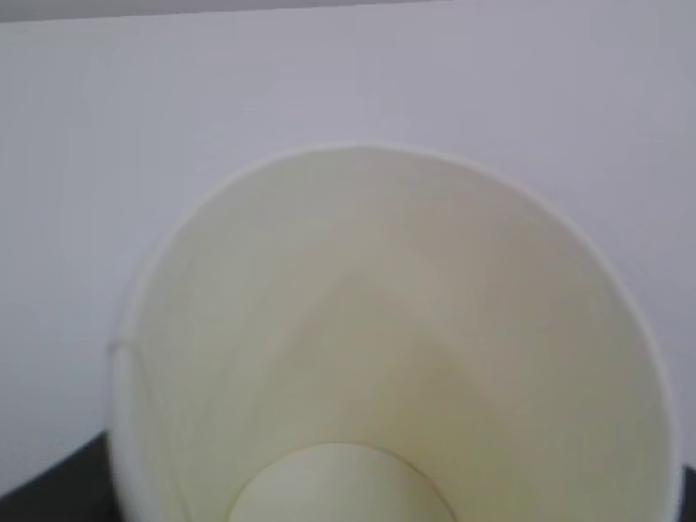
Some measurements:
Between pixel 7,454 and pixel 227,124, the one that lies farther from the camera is pixel 227,124.
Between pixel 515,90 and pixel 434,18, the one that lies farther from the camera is pixel 434,18.
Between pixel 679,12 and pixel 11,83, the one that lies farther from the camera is pixel 679,12.
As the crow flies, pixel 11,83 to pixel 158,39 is 8cm.
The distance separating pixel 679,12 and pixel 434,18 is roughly 19cm.
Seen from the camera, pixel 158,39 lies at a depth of 31cm.
